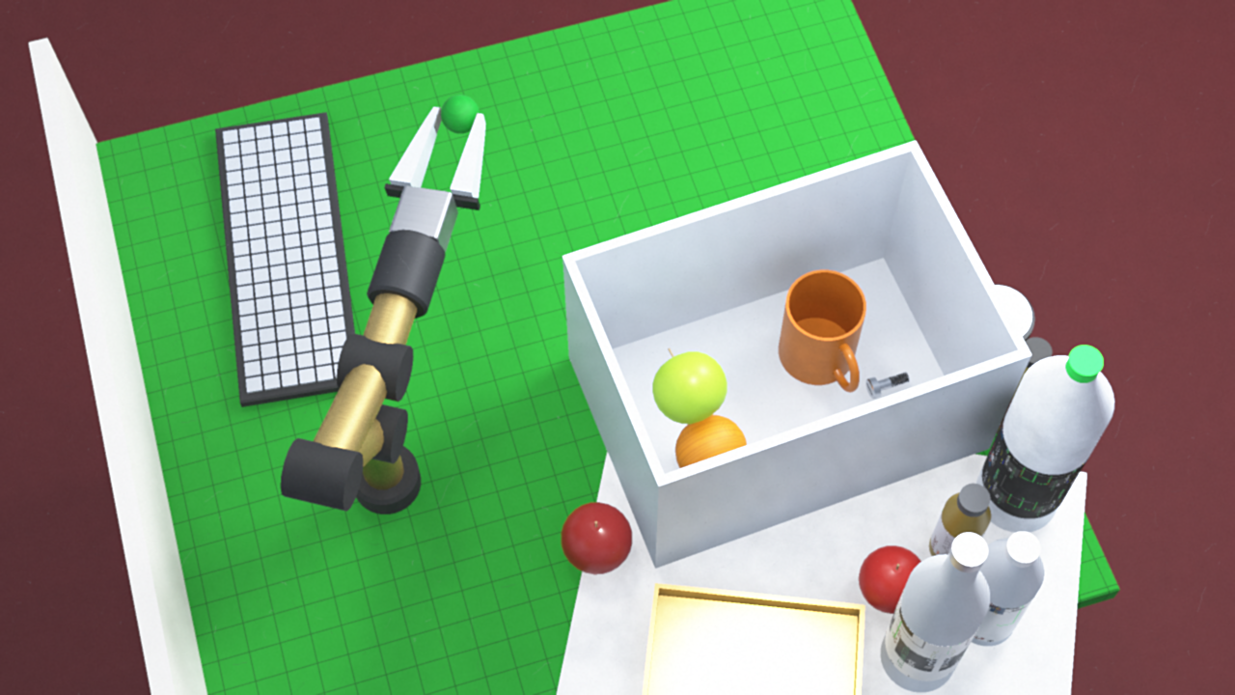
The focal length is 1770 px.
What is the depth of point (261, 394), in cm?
189.6
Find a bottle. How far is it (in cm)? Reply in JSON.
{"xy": [937, 617], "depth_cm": 158.3}
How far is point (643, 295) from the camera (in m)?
1.848
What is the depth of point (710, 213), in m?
1.755
